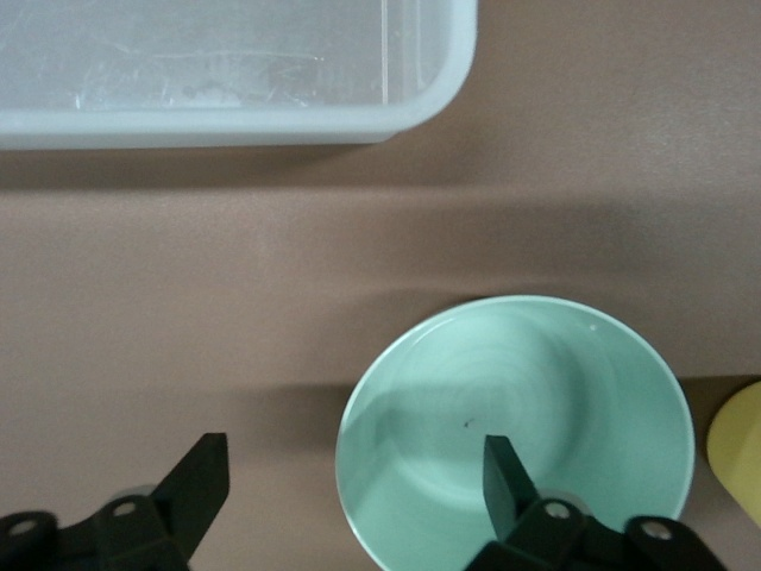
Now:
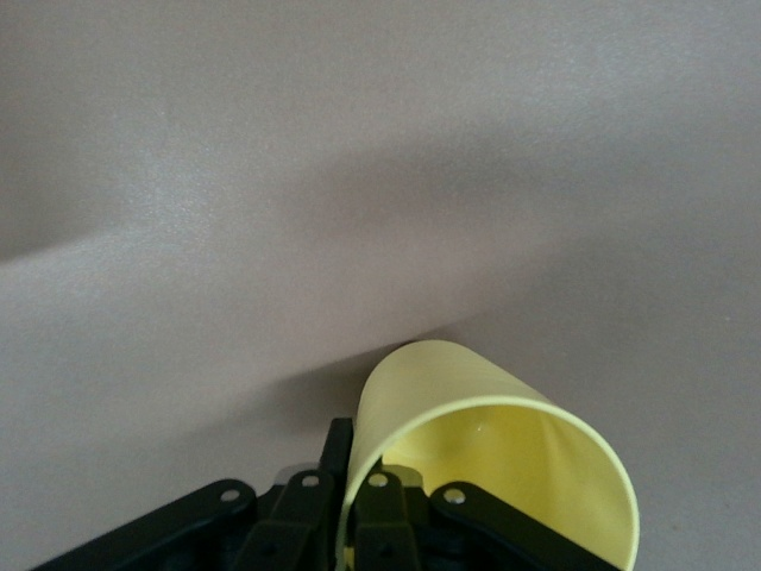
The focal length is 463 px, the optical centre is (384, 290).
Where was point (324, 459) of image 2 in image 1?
on the gripper
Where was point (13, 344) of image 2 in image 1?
[406, 268]
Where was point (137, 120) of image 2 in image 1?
[606, 95]
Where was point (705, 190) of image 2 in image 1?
out of view
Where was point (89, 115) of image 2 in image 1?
[566, 79]
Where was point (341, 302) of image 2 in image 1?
[712, 317]
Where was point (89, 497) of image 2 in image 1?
[407, 430]
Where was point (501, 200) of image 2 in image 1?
out of view
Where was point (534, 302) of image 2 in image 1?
out of view
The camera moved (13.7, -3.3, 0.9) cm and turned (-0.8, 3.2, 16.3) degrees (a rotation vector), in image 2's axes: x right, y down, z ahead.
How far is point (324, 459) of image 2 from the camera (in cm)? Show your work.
Same point in image 1: it moves with the camera, so can't triangulate
Estimated depth ~ 13.3 cm
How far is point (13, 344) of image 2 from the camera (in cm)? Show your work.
Same point in image 1: (406, 268)
Lens distortion: small
Without the rotation = (406, 268) rotated by (0.8, -3.2, -16.3) degrees = (373, 260)
Parallax in x = 373 - 13 = 360 px
Pixels from centre = 373 - 384 = -11 px
Depth = (focal length * move right - pixels from centre * move ahead) / parallax = (463 * 13.7 - (-11) * 0.9) / 360 = (6343.1 - (-9.9)) / 360 = 6353 / 360 = 17.6 cm
